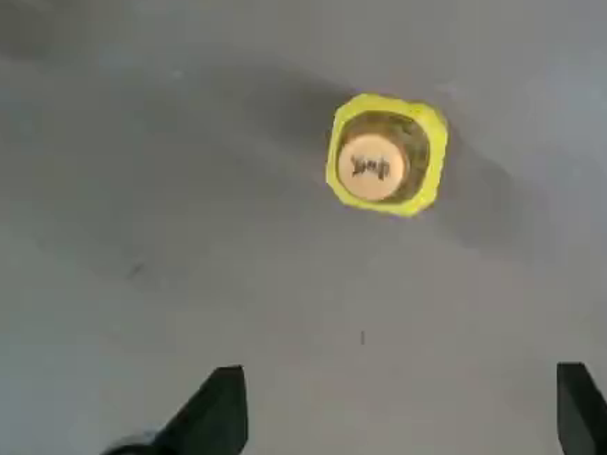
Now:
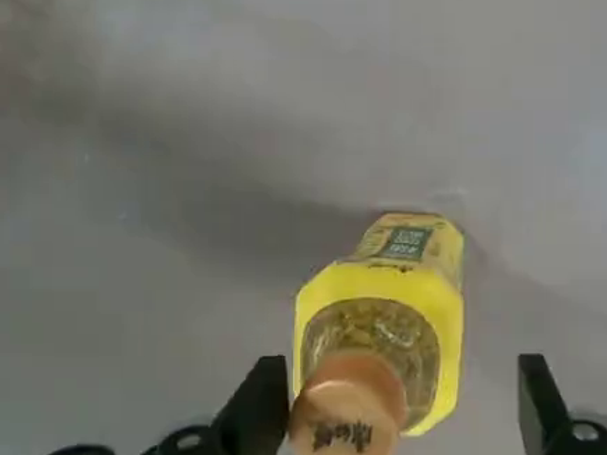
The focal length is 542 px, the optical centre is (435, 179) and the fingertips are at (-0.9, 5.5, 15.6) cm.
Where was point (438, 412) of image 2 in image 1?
[423, 197]
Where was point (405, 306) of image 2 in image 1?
[414, 120]
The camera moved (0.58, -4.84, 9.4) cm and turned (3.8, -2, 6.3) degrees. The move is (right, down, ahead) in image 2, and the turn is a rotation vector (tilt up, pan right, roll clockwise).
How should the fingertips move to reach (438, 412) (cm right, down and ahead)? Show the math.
In image 1: (423, 197)
Lens distortion: small
Without the rotation = (423, 197) rotated by (-3.8, 2, -6.3) degrees = (446, 233)
Shift in y = 233 − 412 = -179 px
Pixels from centre = 233 − 179 = 54 px
Depth = (focal length × move down − pixels from centre × move ahead) ÷ shift = (542 × (-4.84) − 54 × 9.4) ÷ (-179) = (-2623.28 − 507.6) ÷ (-179) = -3130.88 ÷ (-179) = 17.5 cm
Right of the camera = (x − centre x) × depth ÷ focal length = (438 − 435) × 17.5 ÷ 542 = 0.1 cm
Down from the camera = (y − centre y) × depth ÷ focal length = (412 − 179) × 17.5 ÷ 542 = 7.5 cm
From the fingertips = (right, down, depth) − fingertips = (0.1, 7.5, 17.5) − (-0.9, 5.5, 15.6) = (1.0, 2.0, 1.9) cm
Would the fingertips close on that exact spot? no
